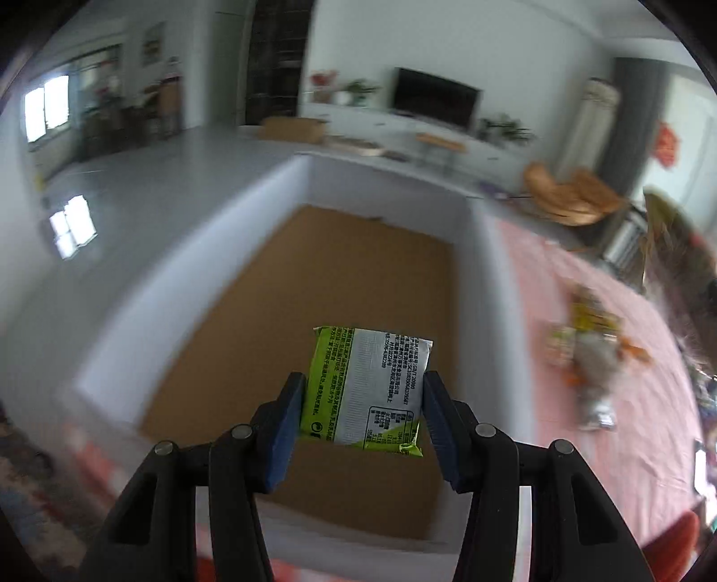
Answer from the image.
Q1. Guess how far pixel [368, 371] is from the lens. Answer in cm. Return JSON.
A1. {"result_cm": 11}

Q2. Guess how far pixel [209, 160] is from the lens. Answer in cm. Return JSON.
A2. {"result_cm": 197}

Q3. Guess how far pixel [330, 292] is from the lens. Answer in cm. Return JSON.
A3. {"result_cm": 35}

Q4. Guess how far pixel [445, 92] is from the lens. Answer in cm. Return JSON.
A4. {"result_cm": 206}

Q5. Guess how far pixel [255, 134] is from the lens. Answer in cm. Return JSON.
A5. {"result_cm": 253}

